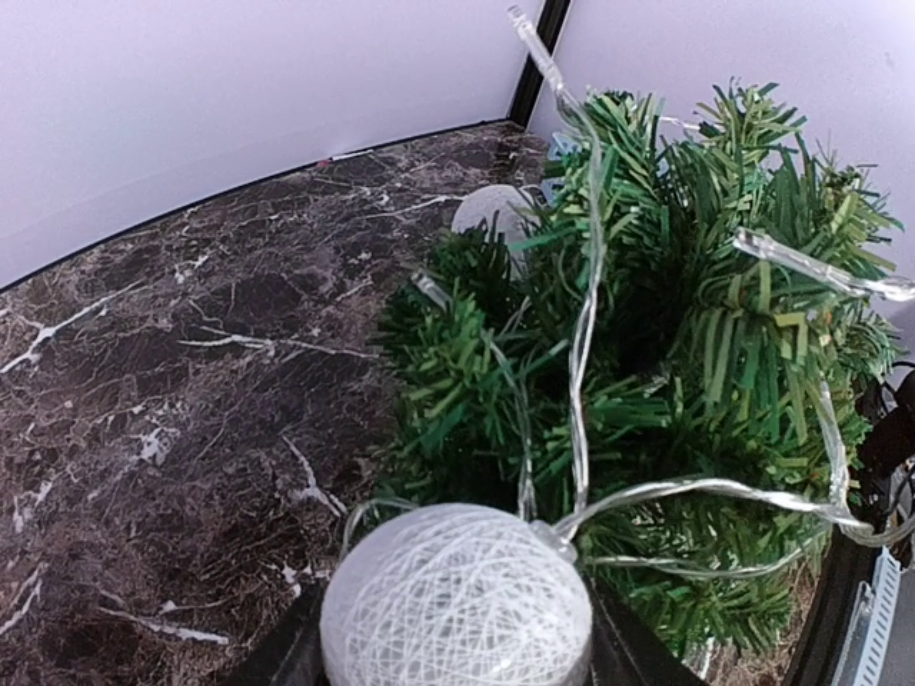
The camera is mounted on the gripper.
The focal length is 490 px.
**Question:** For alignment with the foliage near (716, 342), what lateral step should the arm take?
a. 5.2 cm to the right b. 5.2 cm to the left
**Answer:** a

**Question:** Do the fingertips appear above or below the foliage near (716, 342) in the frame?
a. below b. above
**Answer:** a

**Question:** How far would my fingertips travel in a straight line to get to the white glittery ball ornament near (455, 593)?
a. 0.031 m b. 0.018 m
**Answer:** a

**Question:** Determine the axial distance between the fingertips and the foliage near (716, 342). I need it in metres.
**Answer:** 0.018 m

